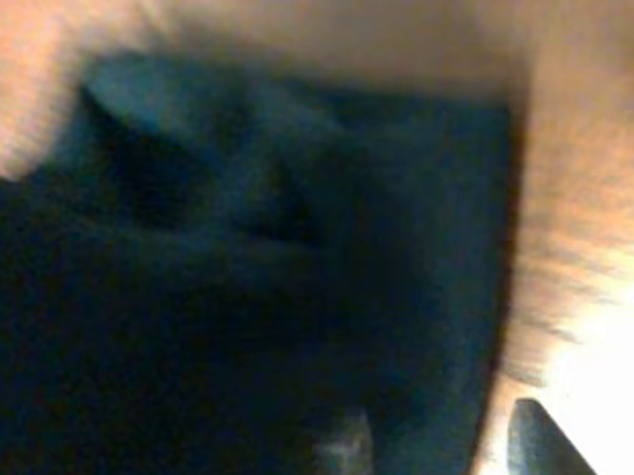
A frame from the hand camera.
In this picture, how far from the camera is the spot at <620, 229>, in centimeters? Around 13.6 cm.
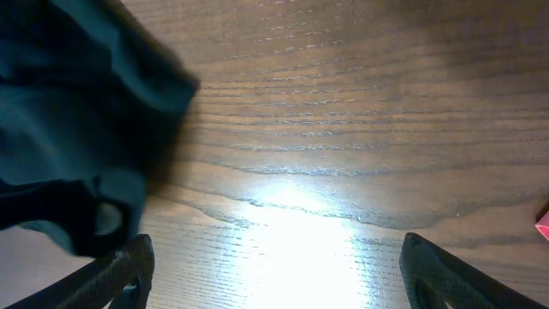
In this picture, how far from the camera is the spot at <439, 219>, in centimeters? Around 18.1 cm.
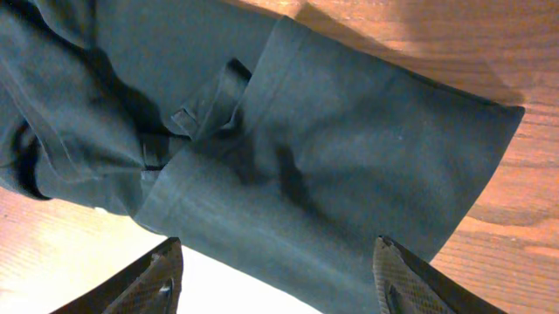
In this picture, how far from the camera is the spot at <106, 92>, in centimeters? Around 21.0 cm.
